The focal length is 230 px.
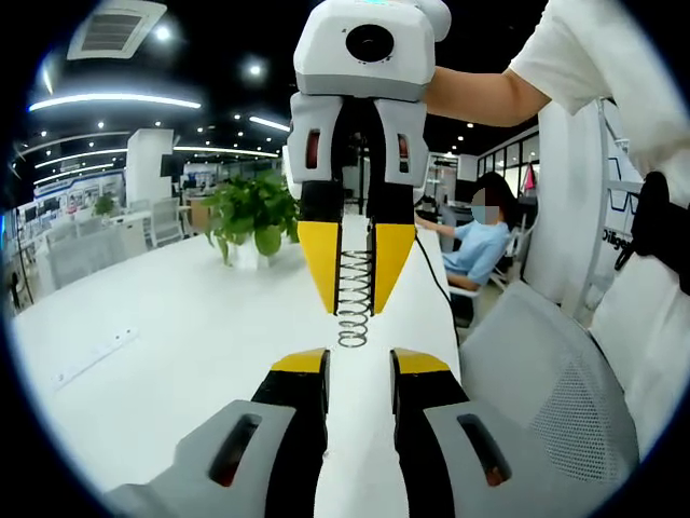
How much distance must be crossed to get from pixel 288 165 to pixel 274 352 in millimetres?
322

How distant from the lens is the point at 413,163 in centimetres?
11.6

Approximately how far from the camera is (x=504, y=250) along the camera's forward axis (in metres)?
0.89

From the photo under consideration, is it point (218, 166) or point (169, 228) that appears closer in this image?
point (169, 228)

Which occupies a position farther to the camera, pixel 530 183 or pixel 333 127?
pixel 530 183

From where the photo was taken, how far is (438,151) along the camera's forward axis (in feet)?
17.90

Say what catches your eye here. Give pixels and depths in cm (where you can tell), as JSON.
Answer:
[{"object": "spring", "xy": [353, 329]}, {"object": "potted plant", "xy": [254, 210], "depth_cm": 56.4}]

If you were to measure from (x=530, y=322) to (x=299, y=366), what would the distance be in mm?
310

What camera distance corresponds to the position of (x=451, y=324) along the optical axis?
435mm

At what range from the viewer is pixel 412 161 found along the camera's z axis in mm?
116

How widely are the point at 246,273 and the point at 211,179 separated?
6.26 metres

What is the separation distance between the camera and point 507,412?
0.18 m

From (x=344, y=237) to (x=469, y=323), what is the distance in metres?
0.75

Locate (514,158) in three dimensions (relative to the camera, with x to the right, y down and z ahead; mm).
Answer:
(3500, -2046, 3751)

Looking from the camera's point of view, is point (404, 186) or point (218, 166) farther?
point (218, 166)

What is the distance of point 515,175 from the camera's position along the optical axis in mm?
3739

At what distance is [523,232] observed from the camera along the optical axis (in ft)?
7.28

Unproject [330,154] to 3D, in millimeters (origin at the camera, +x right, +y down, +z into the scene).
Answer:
(-13, -52, 113)
